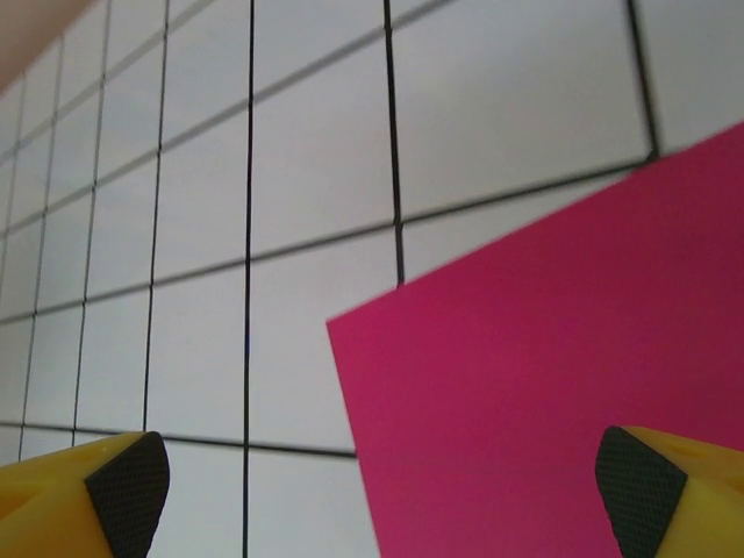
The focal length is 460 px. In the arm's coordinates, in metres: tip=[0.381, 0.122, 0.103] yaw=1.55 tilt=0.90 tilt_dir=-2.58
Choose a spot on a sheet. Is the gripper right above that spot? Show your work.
Sheet: pixel (558, 384)
Going straight down, the gripper lands at: (522, 429)
Offset right in the image ≈ 0.015 m
Offset up in the image ≈ 0.015 m
Image right, in the arm's axes = (cos(yaw), sin(yaw)) = (cos(1.55), sin(1.55)) = (0.021, 1.000)
Image up, in the arm's axes = (-sin(yaw), cos(yaw)) = (-1.000, 0.021)
Move = offset right * image right + offset up * image up = 0.015 * (0.021, 1.000) + 0.015 * (-1.000, 0.021) = (-0.015, 0.015) m
Goal = tip + move = (0.381, 0.122) + (-0.015, 0.015) = (0.366, 0.137) m
Distance to move = sqrt((-0.015)^2 + 0.015^2) = 0.021 m
Lined up (within 0.02 m)? 0.021 >= 0.02, so no
